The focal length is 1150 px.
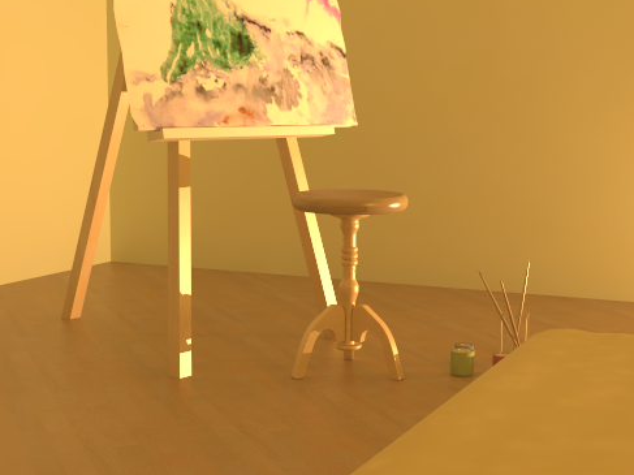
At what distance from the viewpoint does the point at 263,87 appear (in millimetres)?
3785

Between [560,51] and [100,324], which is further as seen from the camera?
[560,51]

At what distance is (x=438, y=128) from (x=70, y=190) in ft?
5.86

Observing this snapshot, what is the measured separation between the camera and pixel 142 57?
11.2ft

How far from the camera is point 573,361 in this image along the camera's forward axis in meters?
1.83

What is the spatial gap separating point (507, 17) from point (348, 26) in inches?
28.9

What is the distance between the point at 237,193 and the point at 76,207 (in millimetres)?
783

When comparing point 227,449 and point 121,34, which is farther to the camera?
point 121,34

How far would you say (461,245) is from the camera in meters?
5.10

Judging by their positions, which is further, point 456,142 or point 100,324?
point 456,142

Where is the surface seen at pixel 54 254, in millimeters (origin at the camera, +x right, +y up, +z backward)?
(-1233, -80, -5460)

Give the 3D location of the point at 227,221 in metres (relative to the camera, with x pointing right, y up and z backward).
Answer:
(-0.43, 0.07, -5.58)

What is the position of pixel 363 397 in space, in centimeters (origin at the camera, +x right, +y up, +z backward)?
(13, -45, -324)

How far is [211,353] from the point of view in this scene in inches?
149

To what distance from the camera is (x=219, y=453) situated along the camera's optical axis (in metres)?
2.73

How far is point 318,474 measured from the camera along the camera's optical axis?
2577mm

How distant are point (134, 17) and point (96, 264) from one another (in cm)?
254

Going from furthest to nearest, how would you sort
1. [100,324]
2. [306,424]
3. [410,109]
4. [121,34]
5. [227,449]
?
[410,109], [100,324], [121,34], [306,424], [227,449]

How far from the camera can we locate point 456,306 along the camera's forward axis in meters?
4.68

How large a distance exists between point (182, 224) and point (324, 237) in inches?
74.8

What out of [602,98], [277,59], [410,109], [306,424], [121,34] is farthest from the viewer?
[410,109]

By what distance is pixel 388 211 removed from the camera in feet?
11.0

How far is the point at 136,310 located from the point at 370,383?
1.44 meters
